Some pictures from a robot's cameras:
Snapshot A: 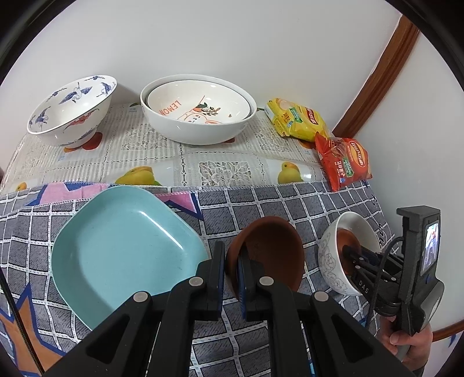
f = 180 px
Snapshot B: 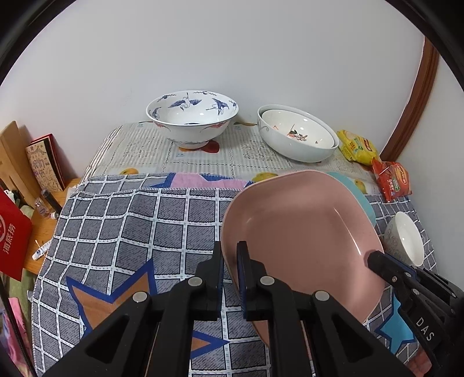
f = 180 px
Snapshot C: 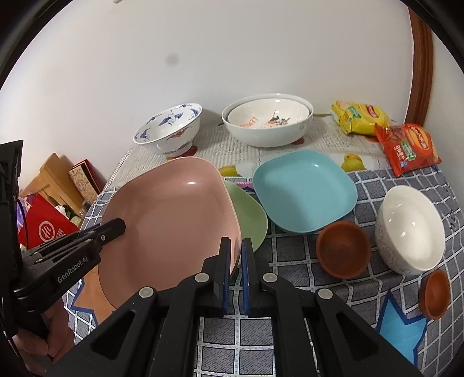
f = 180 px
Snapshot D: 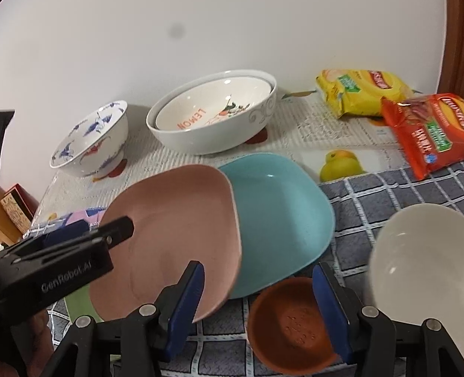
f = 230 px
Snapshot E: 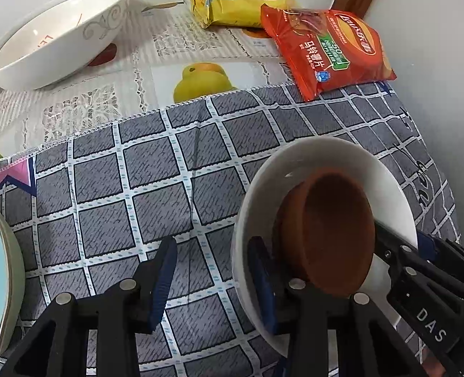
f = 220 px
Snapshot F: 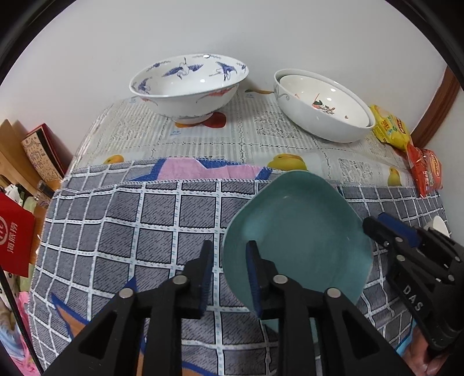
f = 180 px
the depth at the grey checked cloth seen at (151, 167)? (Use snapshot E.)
0.150 m

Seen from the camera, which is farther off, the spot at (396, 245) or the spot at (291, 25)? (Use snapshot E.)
The spot at (291, 25)

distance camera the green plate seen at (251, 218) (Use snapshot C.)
0.220 m

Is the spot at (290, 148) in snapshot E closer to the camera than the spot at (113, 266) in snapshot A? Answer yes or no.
Yes

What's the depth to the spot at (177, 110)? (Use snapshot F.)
0.197 m

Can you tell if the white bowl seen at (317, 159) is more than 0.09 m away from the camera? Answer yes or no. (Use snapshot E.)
Yes

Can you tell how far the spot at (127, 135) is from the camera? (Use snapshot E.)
0.156 m

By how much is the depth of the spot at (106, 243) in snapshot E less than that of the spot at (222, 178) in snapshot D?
0.056 m

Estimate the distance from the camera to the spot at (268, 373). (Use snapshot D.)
0.126 m

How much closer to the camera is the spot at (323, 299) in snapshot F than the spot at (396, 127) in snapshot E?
0.159 m

